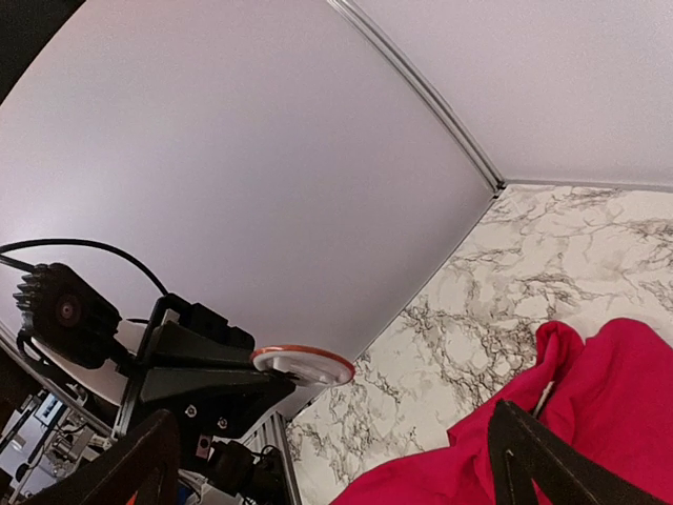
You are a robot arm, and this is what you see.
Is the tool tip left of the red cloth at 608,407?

yes

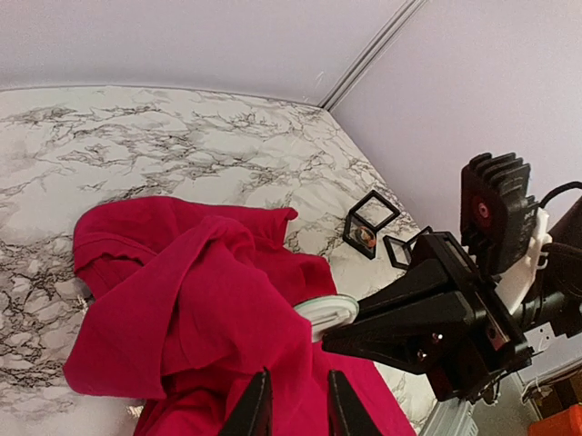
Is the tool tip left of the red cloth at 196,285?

no

